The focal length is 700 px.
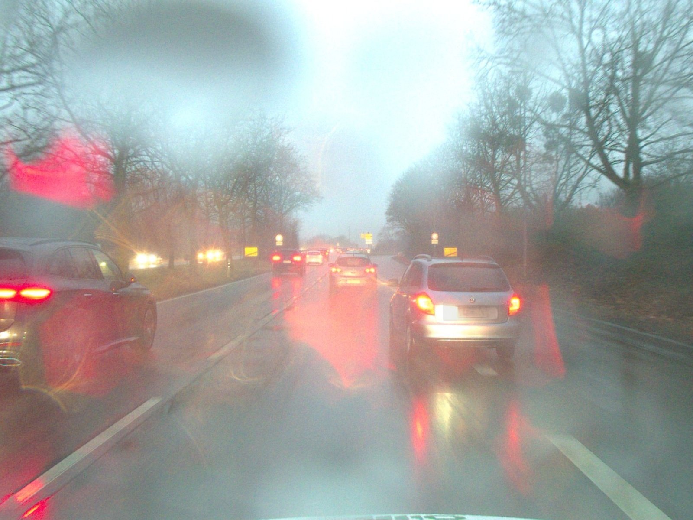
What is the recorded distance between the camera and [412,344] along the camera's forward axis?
9338 mm

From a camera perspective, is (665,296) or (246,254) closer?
(665,296)

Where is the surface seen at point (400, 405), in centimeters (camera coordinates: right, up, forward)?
(72, -184, 926)

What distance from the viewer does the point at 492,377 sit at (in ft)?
30.1

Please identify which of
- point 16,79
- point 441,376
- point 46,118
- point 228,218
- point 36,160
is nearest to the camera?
point 441,376

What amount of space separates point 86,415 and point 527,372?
5516 mm

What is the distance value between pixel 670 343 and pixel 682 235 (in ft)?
26.6

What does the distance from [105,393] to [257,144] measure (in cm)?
3398

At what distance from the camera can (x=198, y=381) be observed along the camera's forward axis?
8.18 m

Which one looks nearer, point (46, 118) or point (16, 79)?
point (16, 79)

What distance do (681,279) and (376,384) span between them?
45.6 ft

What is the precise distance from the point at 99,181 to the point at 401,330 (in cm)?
2448

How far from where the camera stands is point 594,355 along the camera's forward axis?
9.08 metres

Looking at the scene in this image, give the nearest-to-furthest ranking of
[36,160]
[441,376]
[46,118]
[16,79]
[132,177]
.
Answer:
[441,376] < [16,79] < [46,118] < [36,160] < [132,177]

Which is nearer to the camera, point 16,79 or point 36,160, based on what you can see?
point 16,79

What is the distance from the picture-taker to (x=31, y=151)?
23.9 meters

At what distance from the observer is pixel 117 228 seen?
97.1 feet

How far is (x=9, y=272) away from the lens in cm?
681

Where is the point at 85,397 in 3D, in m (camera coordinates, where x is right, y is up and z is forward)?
(-2.66, -1.33, 7.24)

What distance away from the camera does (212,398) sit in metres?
7.25

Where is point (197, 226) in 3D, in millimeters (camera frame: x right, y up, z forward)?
(-8796, 1894, 41682)

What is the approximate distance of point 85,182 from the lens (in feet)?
102

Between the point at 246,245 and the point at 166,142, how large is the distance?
831 inches
